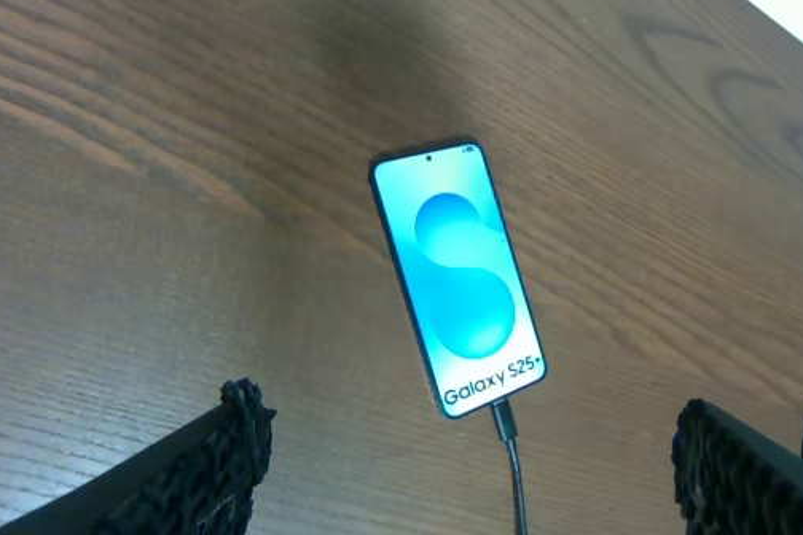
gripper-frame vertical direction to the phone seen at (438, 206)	Down.
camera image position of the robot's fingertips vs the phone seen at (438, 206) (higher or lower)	Lower.
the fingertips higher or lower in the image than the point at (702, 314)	Lower.
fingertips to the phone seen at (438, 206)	22.4 cm.
